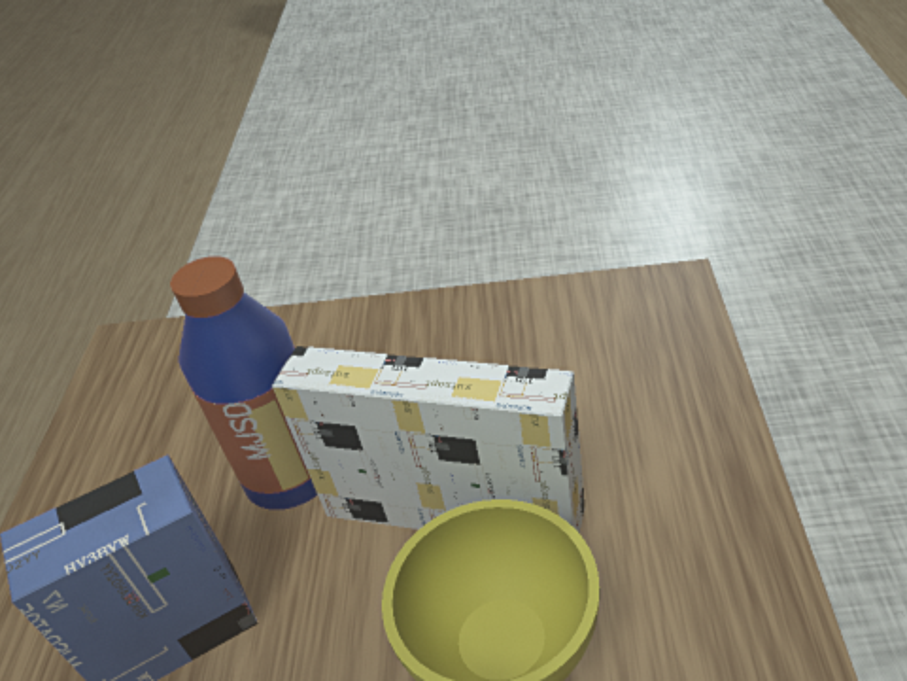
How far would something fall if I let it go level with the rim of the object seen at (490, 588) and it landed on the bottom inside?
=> ~44 millimetres
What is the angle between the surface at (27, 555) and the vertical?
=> ~90 deg
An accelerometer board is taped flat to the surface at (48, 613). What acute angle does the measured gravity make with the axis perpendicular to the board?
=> ~90 deg
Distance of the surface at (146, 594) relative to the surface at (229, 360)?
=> ~109 millimetres
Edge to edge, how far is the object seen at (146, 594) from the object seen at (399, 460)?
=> ~53 millimetres
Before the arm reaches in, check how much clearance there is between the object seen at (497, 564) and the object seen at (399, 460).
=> ~6 millimetres
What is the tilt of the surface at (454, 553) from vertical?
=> ~23 deg
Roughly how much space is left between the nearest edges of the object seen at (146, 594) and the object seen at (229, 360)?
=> ~38 millimetres
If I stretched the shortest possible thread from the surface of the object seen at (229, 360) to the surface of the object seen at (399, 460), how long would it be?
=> ~8 millimetres
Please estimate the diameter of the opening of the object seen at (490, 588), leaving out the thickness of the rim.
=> ~86 millimetres
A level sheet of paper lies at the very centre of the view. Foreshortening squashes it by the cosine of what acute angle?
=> ~49 deg
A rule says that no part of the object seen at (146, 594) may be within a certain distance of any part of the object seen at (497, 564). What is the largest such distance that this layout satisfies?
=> ~75 millimetres
